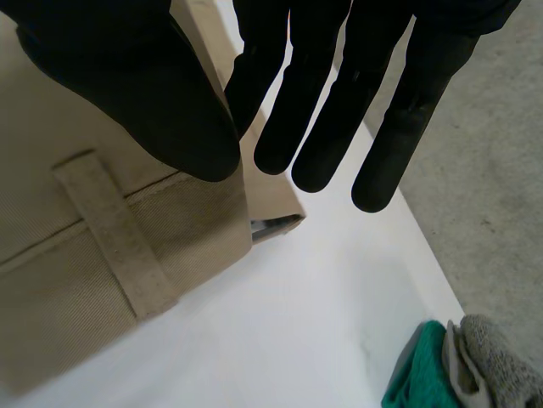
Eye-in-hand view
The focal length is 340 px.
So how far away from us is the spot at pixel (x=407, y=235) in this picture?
58.2 centimeters.
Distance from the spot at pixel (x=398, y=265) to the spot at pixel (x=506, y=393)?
24.4 centimeters.
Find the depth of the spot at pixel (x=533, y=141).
53.4 centimeters.
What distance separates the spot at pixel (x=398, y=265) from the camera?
49.2 centimeters.
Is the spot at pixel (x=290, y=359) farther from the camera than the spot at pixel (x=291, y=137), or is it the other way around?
The spot at pixel (x=290, y=359).
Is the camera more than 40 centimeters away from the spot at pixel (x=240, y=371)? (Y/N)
N.
